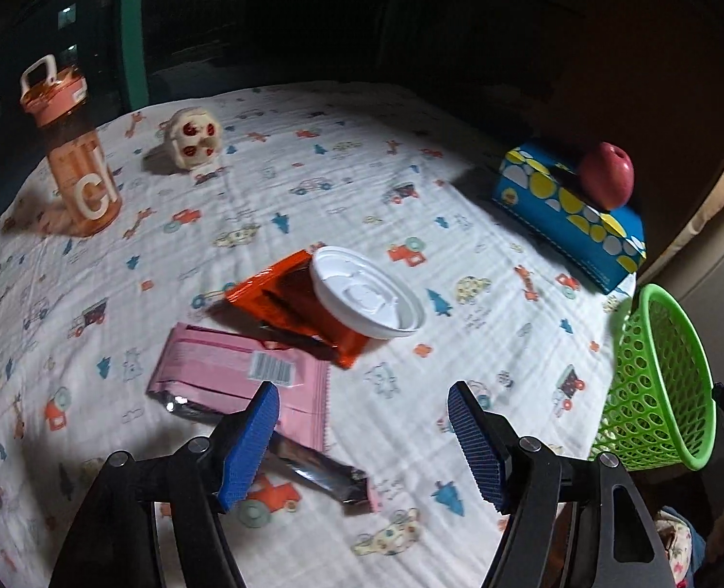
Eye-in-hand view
<question>Is point (x=505, y=341) in front of point (x=358, y=374), as seen from the camera? Return a boolean.</question>
<answer>False</answer>
<question>Using depth, how far is point (x=383, y=515) from point (x=189, y=288)?</question>
<answer>Close to 23.6 cm.</answer>
<question>Looking at this photo, what's the depth of point (x=383, y=515)?</question>
<answer>Maybe 15.3 cm.</answer>
<question>How far away does point (x=189, y=288) sit from the point where this was shot?</question>
<answer>The camera is 23.3 cm from point (x=189, y=288).</answer>
<question>depth check: point (x=217, y=136) vs point (x=177, y=510), which is farther</question>
<answer>Point (x=217, y=136), by depth.</answer>
